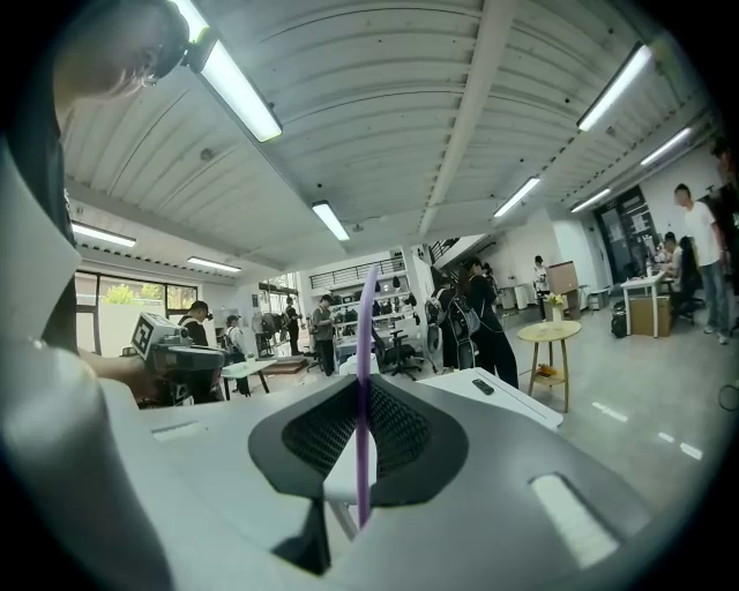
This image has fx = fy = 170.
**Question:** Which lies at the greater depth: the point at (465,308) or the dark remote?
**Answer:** The point at (465,308).

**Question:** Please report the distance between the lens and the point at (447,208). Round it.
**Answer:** 10 ft.

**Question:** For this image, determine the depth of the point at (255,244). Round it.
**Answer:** 10 ft.

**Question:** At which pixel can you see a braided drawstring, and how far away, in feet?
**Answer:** Braided drawstring not visible.

